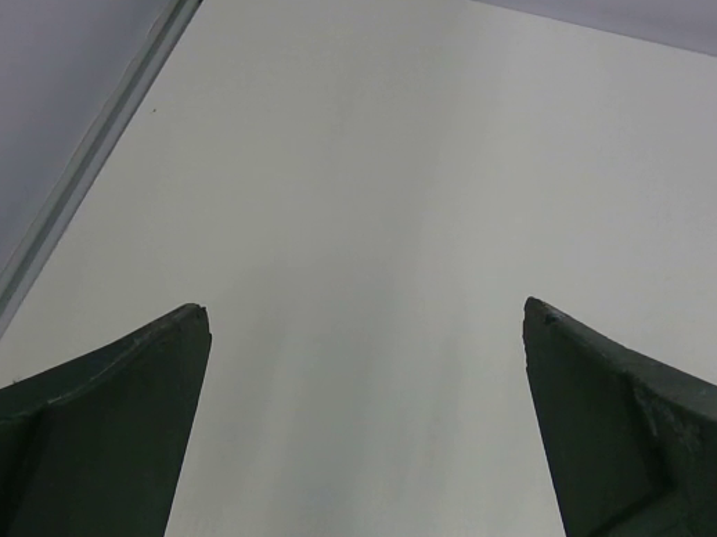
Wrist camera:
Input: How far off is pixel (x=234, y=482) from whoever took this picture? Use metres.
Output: 0.364 metres
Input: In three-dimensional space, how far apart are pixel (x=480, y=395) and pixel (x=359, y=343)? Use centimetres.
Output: 9.6 centimetres
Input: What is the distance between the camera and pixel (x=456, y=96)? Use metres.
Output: 0.517 metres
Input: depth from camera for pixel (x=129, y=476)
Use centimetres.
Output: 10.2 centimetres
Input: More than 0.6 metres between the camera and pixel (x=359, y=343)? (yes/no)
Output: no
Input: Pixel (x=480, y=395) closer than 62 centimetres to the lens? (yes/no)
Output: yes
